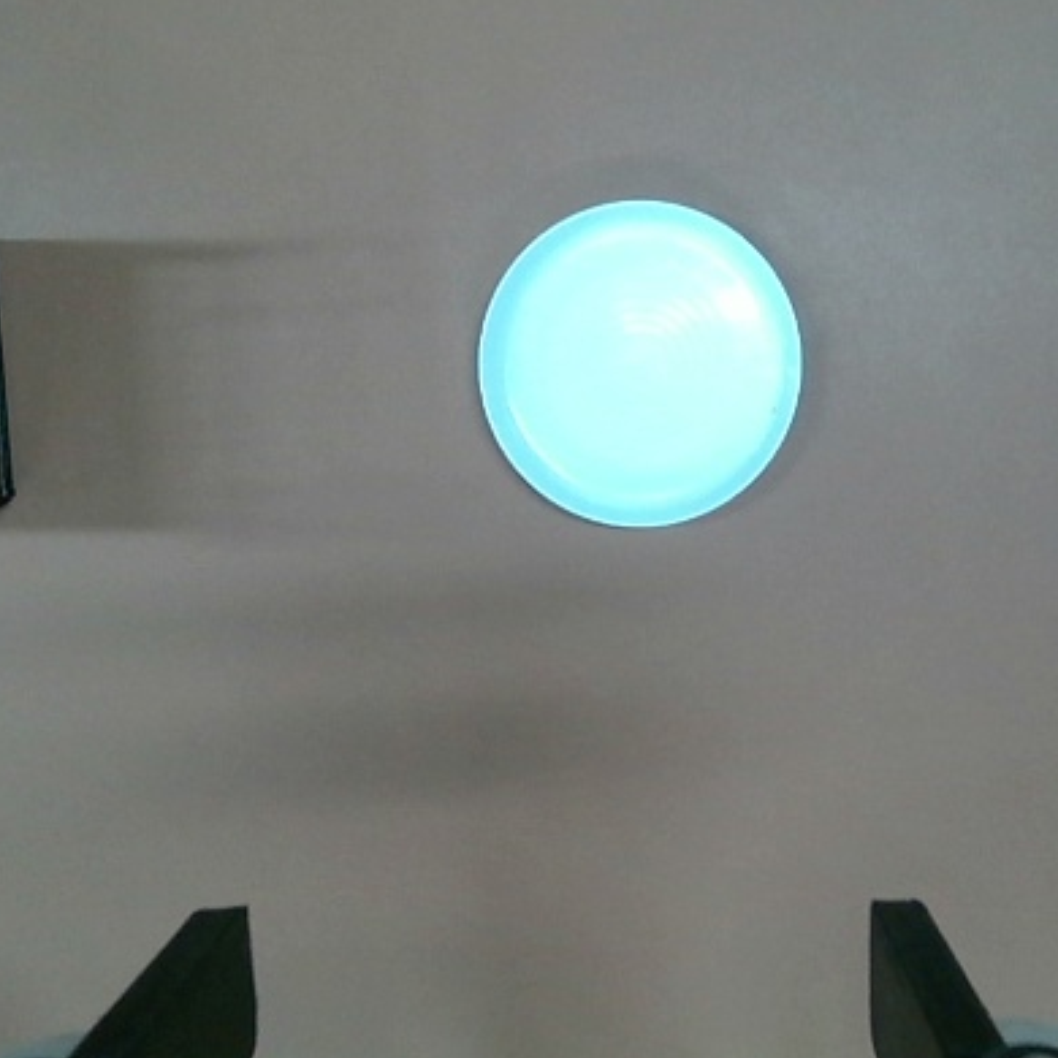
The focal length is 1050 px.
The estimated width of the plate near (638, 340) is 7 inches.
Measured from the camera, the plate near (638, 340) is 24 inches away.
